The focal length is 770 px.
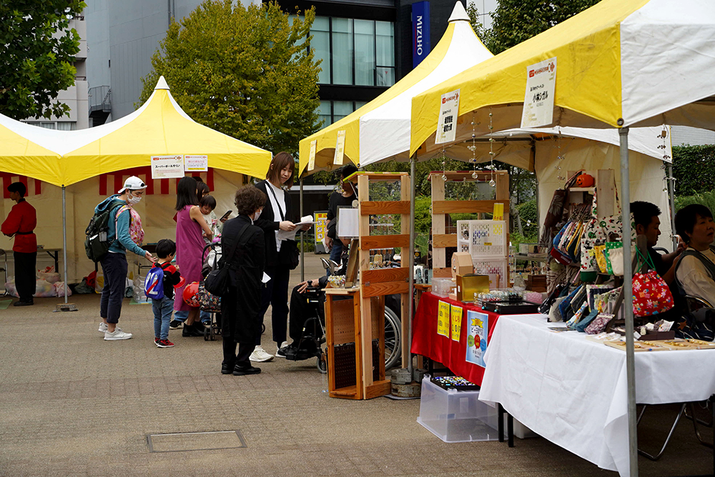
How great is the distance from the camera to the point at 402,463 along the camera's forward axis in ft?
15.7

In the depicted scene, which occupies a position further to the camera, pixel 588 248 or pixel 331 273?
pixel 331 273

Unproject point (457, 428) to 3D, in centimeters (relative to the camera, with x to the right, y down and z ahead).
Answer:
(70, 132, 534)

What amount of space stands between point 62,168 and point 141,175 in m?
2.60

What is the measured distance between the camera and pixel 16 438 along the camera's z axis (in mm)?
5398

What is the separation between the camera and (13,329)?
427 inches

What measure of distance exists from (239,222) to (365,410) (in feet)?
7.08

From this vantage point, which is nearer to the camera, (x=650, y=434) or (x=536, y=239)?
(x=650, y=434)

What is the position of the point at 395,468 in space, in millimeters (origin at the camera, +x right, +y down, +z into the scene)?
(233, 1404, 4676)

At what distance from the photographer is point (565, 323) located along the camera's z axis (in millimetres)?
4691

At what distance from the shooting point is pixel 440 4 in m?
37.8

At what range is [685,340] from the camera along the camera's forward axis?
3996mm

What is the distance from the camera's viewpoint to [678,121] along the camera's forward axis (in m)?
6.30

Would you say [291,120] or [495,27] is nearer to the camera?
[495,27]

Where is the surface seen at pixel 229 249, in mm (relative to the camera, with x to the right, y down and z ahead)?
(-1179, 105, 7043)

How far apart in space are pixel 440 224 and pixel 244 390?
2.28 meters

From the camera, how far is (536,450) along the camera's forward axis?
16.4 feet

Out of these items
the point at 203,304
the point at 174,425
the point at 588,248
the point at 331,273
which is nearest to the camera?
the point at 588,248

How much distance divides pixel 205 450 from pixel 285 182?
3.53 meters

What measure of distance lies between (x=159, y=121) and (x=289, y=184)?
6916 millimetres

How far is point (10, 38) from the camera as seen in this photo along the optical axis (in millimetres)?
16766

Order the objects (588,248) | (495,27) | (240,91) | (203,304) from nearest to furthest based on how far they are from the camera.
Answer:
(588,248)
(203,304)
(495,27)
(240,91)

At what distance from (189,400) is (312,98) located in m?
21.0
